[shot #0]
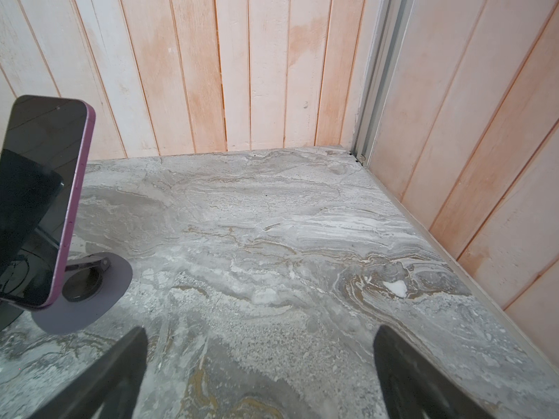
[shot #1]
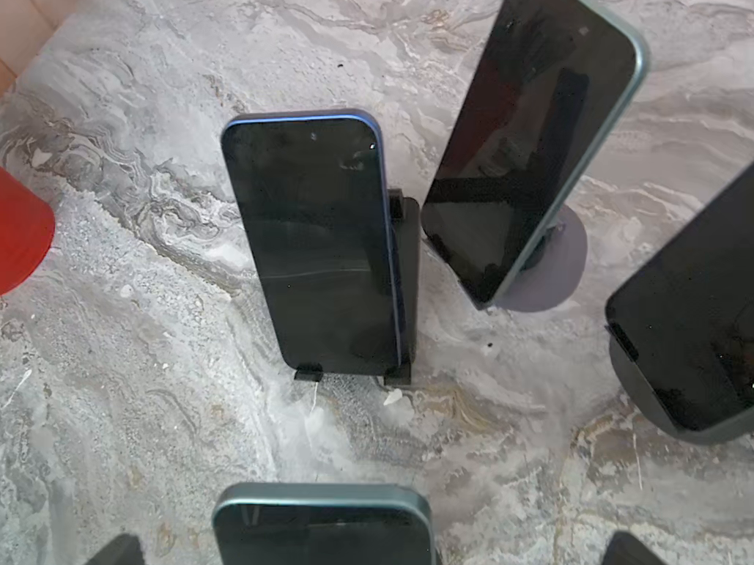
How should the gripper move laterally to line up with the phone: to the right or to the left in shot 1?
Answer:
right
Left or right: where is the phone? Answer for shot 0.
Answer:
left
